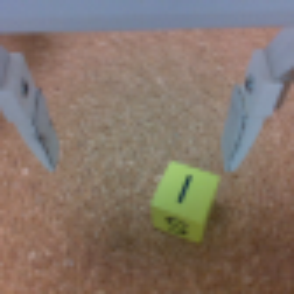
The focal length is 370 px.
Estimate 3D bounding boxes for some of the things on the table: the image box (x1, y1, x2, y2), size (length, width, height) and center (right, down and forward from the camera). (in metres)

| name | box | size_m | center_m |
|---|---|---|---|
| yellow cube | [150, 161, 220, 242] | [0.037, 0.035, 0.036] | [0.026, 0.037, 0.242] |

